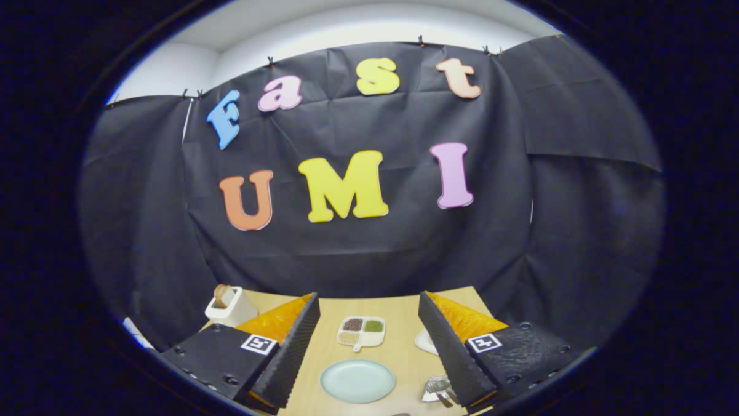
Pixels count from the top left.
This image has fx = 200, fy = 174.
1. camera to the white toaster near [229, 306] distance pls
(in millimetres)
About 452 millimetres.
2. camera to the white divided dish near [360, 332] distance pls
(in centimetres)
Approximately 52.3 centimetres.
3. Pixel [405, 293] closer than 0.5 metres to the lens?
Nope.
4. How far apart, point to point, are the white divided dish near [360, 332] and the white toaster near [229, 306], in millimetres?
454 millimetres
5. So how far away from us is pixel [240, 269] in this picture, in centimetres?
Looks like 86.0 centimetres.
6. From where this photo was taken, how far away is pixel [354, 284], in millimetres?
I'd estimate 845 millimetres.
